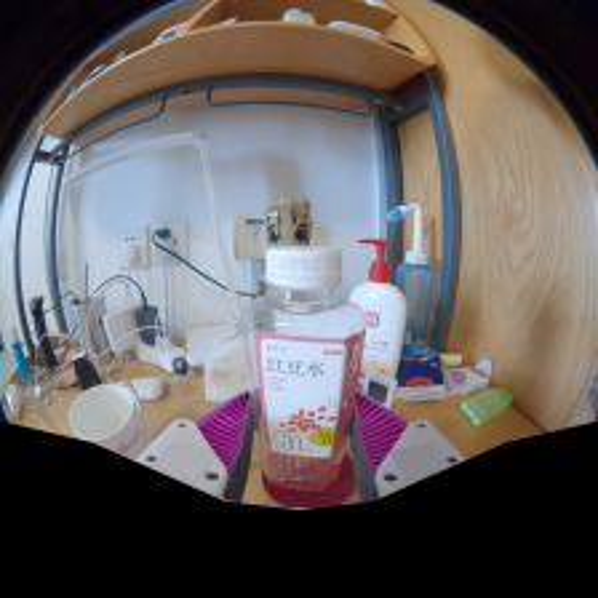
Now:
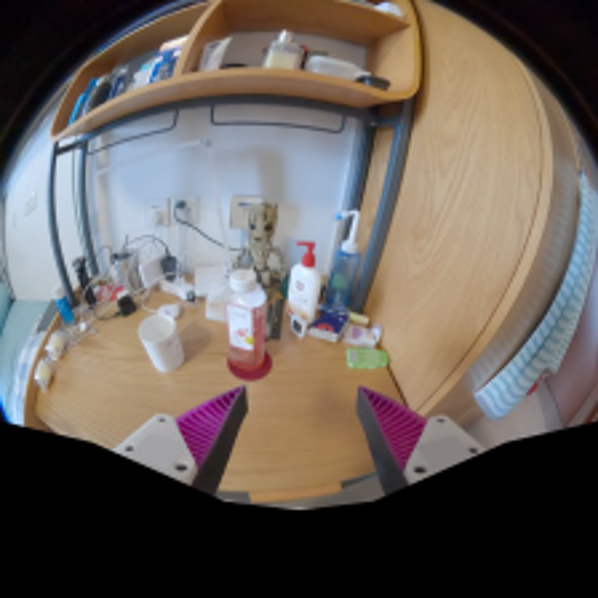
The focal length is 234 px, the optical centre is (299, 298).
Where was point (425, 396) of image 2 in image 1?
[569, 407]
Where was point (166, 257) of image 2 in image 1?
[143, 306]
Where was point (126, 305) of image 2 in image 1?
[85, 373]
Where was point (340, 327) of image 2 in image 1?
[439, 374]
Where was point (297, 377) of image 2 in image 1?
hidden
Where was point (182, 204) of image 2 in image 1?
[166, 233]
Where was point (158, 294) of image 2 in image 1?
[134, 365]
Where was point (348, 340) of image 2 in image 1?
[454, 390]
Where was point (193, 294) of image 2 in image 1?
[184, 363]
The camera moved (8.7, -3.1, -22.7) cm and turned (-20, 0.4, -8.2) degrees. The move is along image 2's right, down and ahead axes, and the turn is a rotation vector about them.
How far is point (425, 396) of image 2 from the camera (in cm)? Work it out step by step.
Same point in image 1: (569, 407)
Lens distortion: too large to triangulate
Estimated depth ≈ 34.6 cm
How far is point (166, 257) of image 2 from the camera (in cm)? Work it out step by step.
Same point in image 1: (143, 306)
Lens distortion: too large to triangulate
Estimated depth ≈ 54.0 cm
